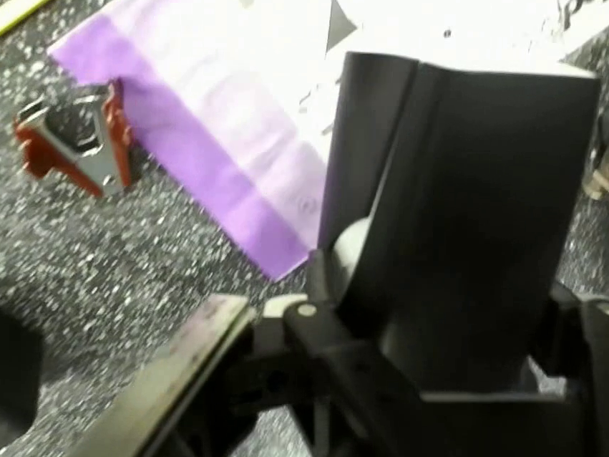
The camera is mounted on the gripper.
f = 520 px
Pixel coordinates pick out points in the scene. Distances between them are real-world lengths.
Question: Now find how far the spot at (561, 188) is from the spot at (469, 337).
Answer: about 4.2 centimeters

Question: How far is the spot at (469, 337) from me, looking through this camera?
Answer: about 12.9 centimeters

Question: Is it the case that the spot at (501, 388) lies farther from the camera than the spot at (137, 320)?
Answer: no

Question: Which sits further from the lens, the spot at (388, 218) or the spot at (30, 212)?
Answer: the spot at (30, 212)

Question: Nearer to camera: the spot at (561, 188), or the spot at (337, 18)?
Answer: the spot at (561, 188)

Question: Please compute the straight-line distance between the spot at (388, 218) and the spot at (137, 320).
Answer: about 23.0 centimeters

